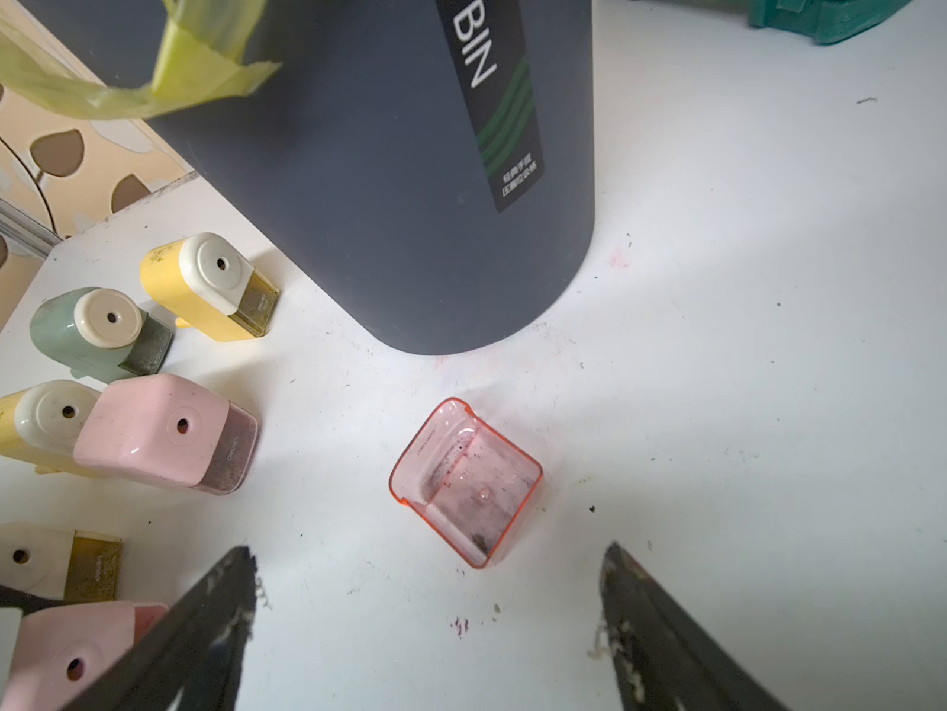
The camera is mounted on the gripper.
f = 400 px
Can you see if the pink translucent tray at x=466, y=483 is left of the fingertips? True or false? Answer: False.
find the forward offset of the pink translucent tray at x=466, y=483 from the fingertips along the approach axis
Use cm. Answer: Approx. 9.8 cm.
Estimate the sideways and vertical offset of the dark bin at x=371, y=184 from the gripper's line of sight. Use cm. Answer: 2.2 cm to the left / 7.3 cm up.
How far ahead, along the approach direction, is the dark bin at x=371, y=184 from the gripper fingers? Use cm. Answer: Approx. 9.5 cm.
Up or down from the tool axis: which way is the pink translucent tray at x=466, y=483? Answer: Down.
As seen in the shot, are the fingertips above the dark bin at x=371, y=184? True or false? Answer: False.
